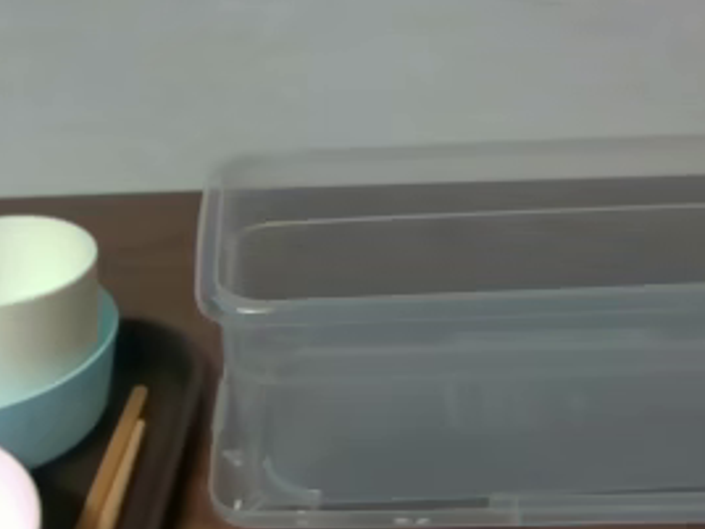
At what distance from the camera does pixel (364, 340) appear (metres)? roughly 0.288 metres
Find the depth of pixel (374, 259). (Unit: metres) roughly 0.385 metres
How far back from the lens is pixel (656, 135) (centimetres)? roughly 60.8 centimetres
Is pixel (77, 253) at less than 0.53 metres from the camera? yes
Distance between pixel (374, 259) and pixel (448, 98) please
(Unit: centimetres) roughly 23.7 centimetres
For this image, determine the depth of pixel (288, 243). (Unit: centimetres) roughly 37.4 centimetres
